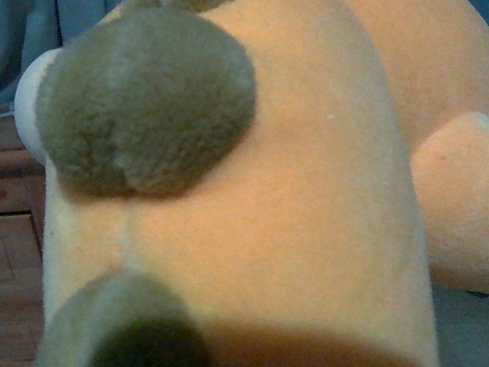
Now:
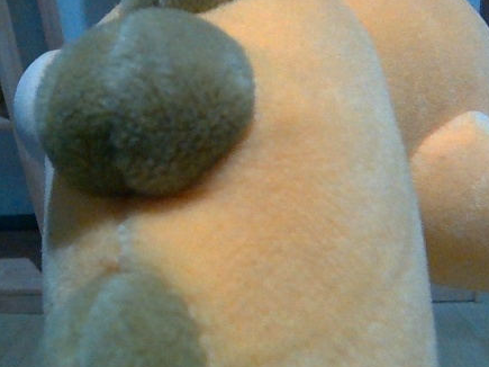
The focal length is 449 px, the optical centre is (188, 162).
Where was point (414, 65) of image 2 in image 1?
[419, 64]
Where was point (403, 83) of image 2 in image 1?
[407, 82]
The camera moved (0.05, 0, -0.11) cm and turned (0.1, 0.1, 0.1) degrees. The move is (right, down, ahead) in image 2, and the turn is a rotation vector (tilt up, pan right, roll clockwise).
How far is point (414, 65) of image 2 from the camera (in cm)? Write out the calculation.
In image 1: (419, 64)
Lens distortion: small
With the camera's turn undone = (419, 64) rotated by (-0.1, -0.1, -0.1) degrees = (418, 65)
Shift in x = 418 - 414 = 4 px, too small to triangulate
Depth by eye: about 11.4 cm
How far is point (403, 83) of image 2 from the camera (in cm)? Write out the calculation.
In image 1: (407, 82)
Lens distortion: small
With the camera's turn undone = (407, 82) rotated by (-0.1, -0.1, -0.1) degrees = (406, 82)
Shift in x = 406 - 403 = 3 px, too small to triangulate
Depth by eye: about 11.2 cm
